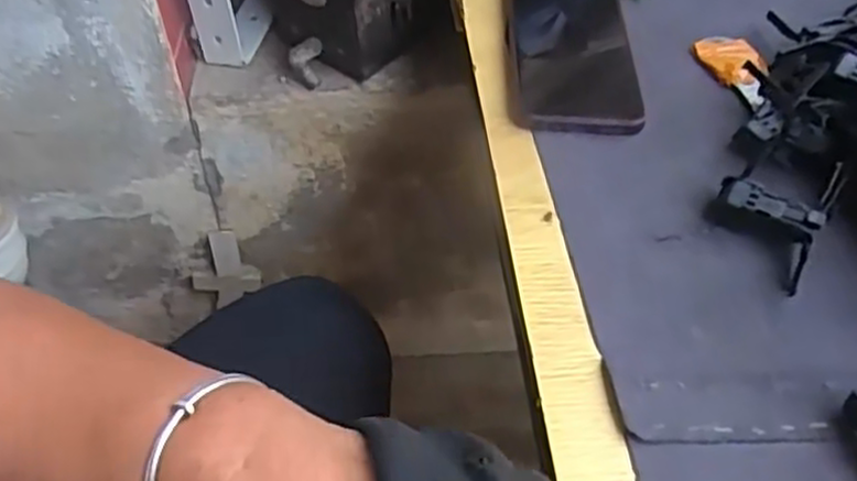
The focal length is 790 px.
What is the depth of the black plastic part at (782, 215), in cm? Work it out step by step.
Edges: (841, 162), (789, 296)
True size ≈ 7.5 cm
Size in pixels = √((841 - 789)² + (296 - 162)²) = 144 px
Depth = focal length × true size / size in pixels = 790 × 7.5 / 144 = 41.1 cm
